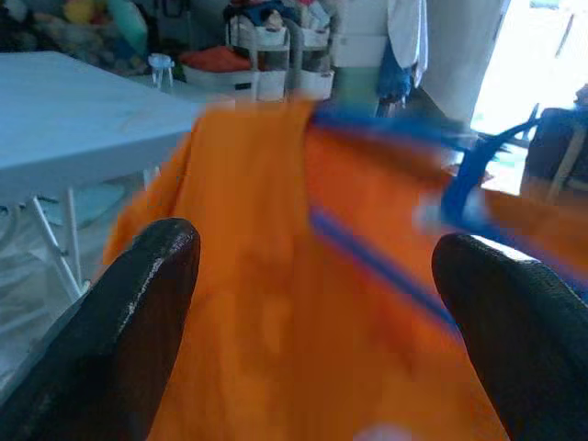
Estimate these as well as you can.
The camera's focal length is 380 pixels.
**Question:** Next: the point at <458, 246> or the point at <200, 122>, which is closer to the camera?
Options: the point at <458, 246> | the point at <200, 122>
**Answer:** the point at <458, 246>

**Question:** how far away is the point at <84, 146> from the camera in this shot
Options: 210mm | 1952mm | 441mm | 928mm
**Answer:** 441mm

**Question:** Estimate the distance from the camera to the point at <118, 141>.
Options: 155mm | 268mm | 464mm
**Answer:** 464mm

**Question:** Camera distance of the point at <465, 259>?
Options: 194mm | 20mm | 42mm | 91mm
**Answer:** 91mm

